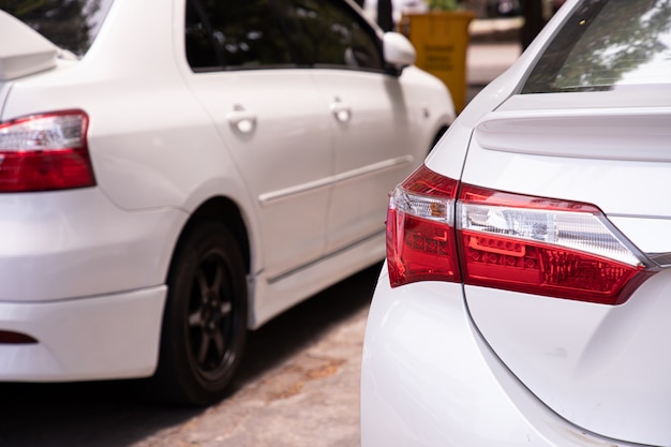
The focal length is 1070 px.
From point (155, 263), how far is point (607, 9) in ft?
5.59

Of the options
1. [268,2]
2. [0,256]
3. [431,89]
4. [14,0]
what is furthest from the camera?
[431,89]

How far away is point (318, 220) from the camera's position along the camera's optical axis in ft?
15.2

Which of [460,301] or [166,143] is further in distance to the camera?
[166,143]

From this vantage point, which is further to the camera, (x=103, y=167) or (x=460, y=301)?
(x=103, y=167)

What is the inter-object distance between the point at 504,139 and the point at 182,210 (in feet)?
6.01

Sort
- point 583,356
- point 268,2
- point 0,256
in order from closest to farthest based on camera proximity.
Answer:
point 583,356
point 0,256
point 268,2

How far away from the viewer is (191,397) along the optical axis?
3877 millimetres

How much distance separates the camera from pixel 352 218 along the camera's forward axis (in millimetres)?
4961

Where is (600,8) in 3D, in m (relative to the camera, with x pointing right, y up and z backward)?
(0.64, 0.52, -2.60)

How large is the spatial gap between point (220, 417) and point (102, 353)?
66 cm

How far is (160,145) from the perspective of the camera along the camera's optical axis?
360 centimetres

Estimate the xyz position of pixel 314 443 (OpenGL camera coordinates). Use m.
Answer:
(-0.07, -0.75, -3.68)

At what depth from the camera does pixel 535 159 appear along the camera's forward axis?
6.43 ft

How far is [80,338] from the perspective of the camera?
3.36 metres

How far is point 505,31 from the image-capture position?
25.3 meters

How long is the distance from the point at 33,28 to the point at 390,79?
2.24 metres

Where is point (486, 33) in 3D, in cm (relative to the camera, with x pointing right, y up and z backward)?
(359, 452, -2552)

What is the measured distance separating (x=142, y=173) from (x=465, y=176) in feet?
5.51

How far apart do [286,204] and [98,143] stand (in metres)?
1.15

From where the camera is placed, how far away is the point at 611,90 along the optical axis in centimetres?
221

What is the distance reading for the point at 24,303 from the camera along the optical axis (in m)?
3.24

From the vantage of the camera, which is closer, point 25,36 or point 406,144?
point 25,36
